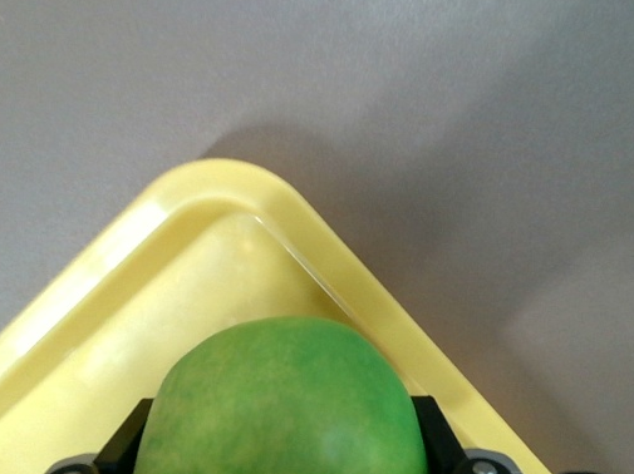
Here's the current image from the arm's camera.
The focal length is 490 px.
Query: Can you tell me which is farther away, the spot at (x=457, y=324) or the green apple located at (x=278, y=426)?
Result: the spot at (x=457, y=324)
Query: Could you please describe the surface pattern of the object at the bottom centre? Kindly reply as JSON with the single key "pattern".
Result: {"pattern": "mottled"}
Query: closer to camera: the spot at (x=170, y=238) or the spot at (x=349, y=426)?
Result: the spot at (x=349, y=426)
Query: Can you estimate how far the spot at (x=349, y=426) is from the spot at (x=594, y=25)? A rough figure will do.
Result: around 16 centimetres
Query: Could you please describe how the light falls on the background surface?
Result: The light is uneven, with soft, darker shadows on the right side of the surface.
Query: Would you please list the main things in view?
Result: Green rounded fruit-like object, yellow tray, black gripper parts, grey surface
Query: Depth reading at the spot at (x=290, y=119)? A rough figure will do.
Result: around 18 centimetres
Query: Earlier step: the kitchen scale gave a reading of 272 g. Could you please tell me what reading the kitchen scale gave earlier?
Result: 272 g
